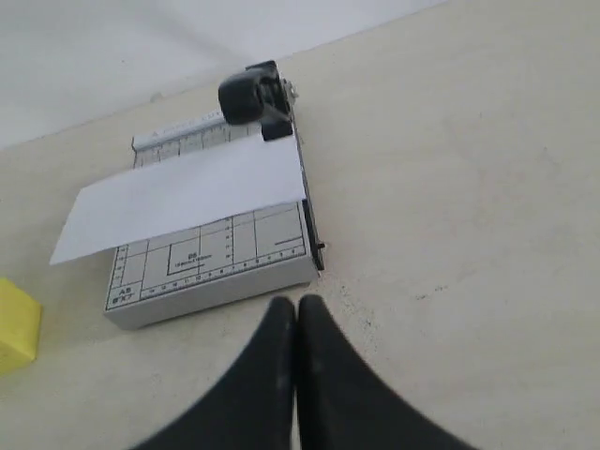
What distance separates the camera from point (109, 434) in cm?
34.5

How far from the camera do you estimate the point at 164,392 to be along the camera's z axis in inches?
13.95

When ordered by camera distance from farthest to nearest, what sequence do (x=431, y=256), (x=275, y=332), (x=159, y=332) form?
1. (x=159, y=332)
2. (x=431, y=256)
3. (x=275, y=332)

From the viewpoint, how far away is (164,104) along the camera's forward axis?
643 millimetres

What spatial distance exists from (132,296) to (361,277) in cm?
18.5

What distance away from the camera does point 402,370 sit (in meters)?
0.313

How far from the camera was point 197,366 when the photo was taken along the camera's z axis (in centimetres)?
36.1

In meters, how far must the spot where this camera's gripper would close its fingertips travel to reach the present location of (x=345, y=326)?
0.236

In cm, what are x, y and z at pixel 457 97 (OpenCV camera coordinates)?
(16.3, -11.0, 47.4)

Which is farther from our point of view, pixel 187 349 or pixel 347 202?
pixel 347 202

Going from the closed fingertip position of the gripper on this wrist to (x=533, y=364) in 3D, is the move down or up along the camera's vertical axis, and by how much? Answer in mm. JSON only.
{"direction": "down", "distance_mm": 67}

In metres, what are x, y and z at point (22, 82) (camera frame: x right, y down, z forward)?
(-0.362, -0.162, 0.613)

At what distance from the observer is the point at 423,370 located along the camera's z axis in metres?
0.309

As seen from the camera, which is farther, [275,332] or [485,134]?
[485,134]

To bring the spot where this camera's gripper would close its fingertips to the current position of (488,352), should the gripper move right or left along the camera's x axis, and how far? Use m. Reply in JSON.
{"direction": "right", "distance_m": 0.125}

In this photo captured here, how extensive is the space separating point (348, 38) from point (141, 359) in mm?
459

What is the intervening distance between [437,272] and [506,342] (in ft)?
0.226

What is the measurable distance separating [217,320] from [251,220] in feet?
0.285

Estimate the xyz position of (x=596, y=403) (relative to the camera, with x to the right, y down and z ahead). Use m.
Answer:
(0.173, 0.114, 0.269)

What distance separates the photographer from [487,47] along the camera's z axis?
1.685 ft

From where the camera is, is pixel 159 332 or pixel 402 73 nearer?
pixel 159 332

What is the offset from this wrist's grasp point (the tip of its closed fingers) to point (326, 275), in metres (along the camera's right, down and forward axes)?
(0.024, 0.025, 0.261)

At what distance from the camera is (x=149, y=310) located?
0.378 metres

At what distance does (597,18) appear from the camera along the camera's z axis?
0.490 meters

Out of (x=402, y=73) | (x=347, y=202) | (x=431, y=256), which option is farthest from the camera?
(x=402, y=73)

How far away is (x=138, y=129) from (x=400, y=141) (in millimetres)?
355

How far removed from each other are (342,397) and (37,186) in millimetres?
628
